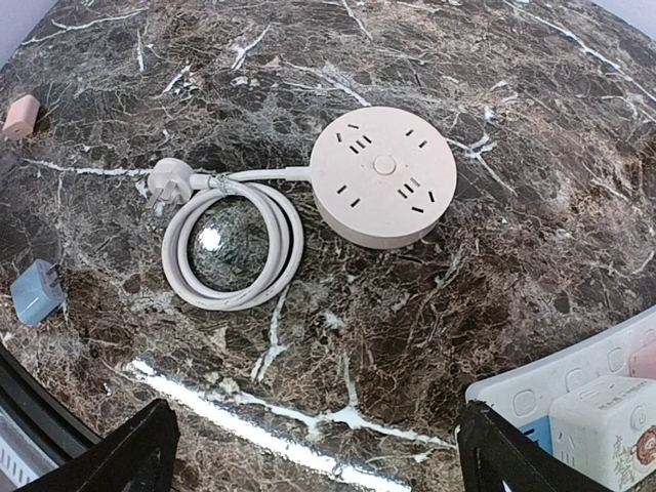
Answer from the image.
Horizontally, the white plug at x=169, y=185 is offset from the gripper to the left.
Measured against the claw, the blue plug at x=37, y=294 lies left.
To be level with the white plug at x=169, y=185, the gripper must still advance 0.167 m.
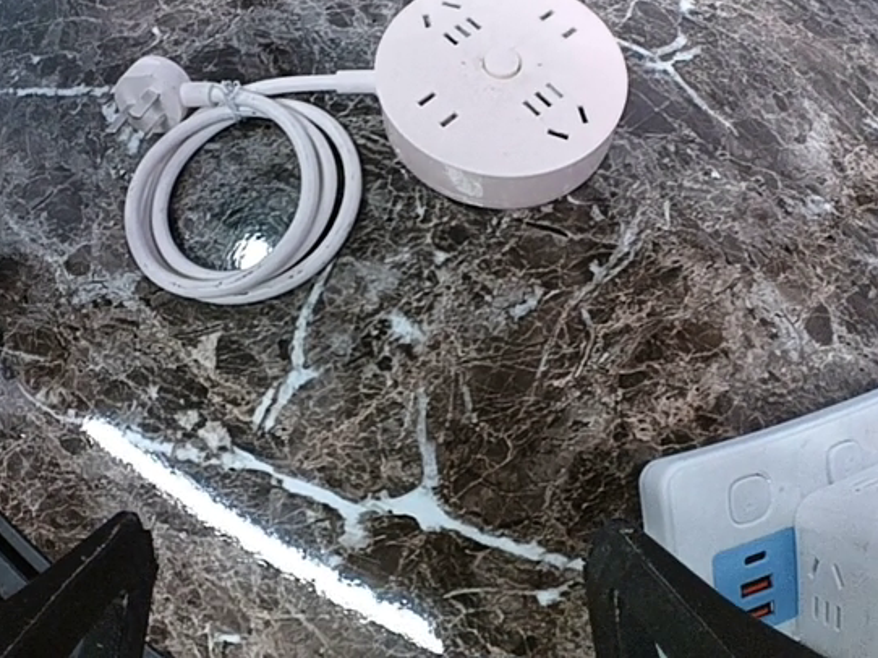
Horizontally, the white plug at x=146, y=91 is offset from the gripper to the left.
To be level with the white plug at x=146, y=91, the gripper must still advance 0.174 m.
